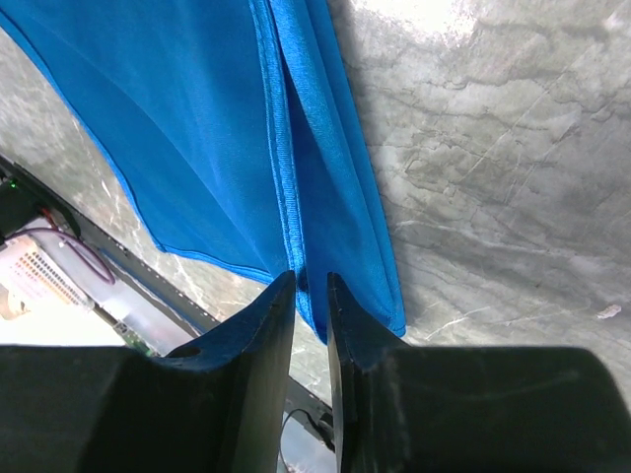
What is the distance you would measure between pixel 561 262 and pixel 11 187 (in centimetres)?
64.5

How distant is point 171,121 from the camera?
0.681ft

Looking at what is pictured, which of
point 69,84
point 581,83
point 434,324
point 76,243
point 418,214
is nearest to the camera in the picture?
point 581,83

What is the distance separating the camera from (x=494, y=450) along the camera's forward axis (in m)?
0.03

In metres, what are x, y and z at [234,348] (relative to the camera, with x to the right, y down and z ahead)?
(-0.018, 0.023, 0.079)

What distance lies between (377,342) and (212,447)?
0.123 ft

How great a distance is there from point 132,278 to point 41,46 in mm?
331

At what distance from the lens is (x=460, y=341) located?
178mm

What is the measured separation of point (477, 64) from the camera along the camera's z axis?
10.0 cm

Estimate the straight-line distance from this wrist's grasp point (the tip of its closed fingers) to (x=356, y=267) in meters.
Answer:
0.03

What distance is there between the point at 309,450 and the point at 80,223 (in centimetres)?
43.7

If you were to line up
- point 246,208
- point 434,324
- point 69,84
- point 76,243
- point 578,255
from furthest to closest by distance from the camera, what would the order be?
1. point 76,243
2. point 69,84
3. point 246,208
4. point 434,324
5. point 578,255

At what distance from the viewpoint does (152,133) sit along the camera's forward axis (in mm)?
230

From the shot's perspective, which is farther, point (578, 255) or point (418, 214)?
point (418, 214)

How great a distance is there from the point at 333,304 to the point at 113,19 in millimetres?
169

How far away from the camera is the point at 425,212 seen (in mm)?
142

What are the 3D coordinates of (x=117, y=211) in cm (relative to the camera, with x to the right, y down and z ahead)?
(-20.1, -2.2, 37.7)

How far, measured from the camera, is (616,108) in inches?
3.46

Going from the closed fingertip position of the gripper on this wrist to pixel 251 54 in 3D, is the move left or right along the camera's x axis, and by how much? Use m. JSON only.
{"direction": "left", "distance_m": 0.020}

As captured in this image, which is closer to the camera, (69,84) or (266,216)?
(266,216)

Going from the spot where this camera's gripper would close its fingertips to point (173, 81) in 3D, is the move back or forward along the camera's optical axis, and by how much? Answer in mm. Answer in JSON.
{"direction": "forward", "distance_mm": 33}

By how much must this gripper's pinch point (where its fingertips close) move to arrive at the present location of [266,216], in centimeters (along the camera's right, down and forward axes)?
(-2.4, -2.8, 5.1)

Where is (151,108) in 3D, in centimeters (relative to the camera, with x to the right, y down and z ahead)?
(-9.4, -6.9, 21.1)

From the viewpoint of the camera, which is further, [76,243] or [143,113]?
[76,243]

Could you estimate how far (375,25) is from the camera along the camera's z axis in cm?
10.9

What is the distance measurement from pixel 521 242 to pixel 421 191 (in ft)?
0.12

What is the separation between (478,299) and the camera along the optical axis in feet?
0.50
